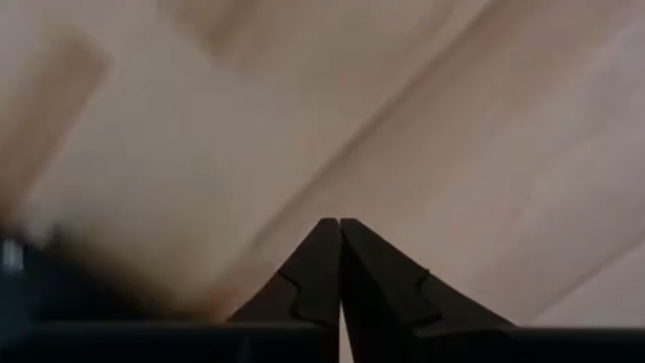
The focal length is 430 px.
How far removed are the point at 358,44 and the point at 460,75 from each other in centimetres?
4.3

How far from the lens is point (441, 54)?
0.17 metres

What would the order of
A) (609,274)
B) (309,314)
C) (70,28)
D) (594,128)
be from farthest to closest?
(609,274), (594,128), (70,28), (309,314)

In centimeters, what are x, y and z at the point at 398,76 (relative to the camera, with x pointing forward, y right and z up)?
(17.2, 3.0, 4.2)

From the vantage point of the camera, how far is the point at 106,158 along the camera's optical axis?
17.9cm

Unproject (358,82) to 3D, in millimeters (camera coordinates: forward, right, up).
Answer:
(172, 14, 40)

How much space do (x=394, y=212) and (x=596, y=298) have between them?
0.12m

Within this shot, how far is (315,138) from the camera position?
0.18m

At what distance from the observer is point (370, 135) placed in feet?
0.60

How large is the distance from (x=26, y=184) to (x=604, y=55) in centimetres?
24.7

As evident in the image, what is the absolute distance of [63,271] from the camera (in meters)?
0.19

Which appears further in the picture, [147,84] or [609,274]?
[609,274]

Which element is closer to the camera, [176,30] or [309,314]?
[309,314]

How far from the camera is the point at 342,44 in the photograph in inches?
6.51

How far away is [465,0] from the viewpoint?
162 mm

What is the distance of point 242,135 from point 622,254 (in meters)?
0.19

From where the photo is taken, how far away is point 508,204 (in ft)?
0.66

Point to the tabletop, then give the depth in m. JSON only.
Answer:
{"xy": [339, 176], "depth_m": 0.190}
